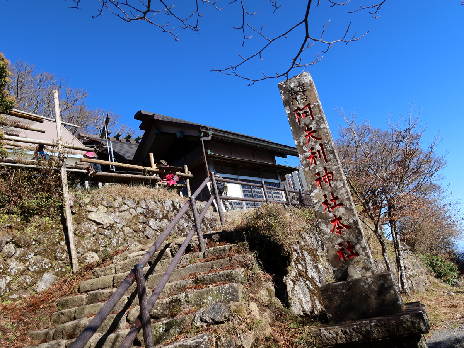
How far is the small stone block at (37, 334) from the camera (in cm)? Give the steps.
Opposite edges: (27, 334), (47, 334)
Physical size: about 32.2 cm
Apparent size = 47 - 27 = 20 px
Focal length: about 270 px
Depth = focal length * physical size / apparent size = 270 * 32.2 / 20 = 434.7 cm
